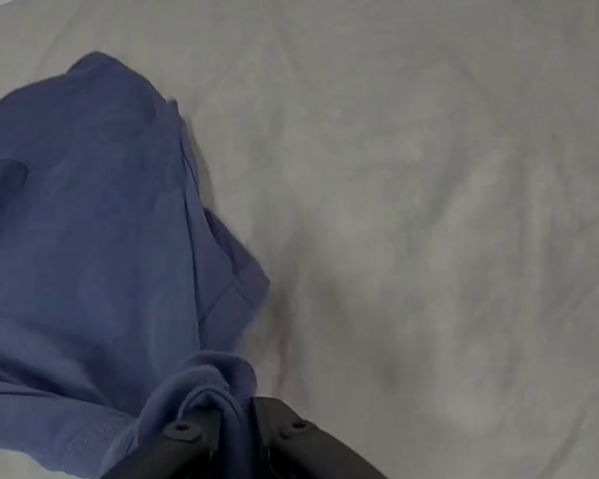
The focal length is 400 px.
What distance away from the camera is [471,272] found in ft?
0.717

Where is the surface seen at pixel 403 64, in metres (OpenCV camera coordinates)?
(0.099, -0.158, 0.339)

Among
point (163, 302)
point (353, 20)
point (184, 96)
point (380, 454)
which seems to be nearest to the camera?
point (380, 454)

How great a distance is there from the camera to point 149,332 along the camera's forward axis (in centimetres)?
19.3

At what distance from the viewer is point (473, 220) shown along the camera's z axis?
0.786ft

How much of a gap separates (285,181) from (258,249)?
55 mm

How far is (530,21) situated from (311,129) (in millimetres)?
346

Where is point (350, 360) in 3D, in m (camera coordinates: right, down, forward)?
(0.026, 0.060, 0.193)

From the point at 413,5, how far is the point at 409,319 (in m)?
0.389

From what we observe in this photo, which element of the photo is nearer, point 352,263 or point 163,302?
point 163,302

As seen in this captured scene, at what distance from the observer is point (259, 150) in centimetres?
28.0

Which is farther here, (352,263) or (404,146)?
(404,146)

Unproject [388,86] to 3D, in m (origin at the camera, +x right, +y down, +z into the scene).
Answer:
(0.078, -0.128, 0.319)

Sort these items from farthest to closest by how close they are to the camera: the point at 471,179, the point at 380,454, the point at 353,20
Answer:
the point at 353,20 > the point at 471,179 > the point at 380,454

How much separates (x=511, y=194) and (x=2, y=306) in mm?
338

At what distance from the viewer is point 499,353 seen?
190 mm

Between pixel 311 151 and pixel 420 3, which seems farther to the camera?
pixel 420 3

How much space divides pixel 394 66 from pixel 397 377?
0.271 metres

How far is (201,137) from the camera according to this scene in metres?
0.291

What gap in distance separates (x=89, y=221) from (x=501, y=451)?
10.70 inches

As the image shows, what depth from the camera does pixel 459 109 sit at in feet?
0.987

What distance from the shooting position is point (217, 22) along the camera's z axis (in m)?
0.411

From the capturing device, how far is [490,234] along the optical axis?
233 millimetres
